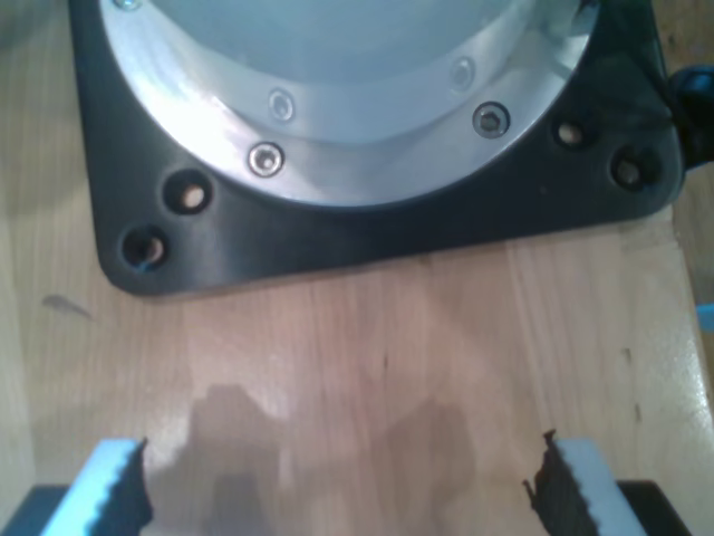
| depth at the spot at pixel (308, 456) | 17.1 cm. |
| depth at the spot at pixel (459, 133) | 13.8 cm. |
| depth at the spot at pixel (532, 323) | 17.0 cm. |
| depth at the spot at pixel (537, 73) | 13.0 cm. |
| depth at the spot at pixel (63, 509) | 10.4 cm. |
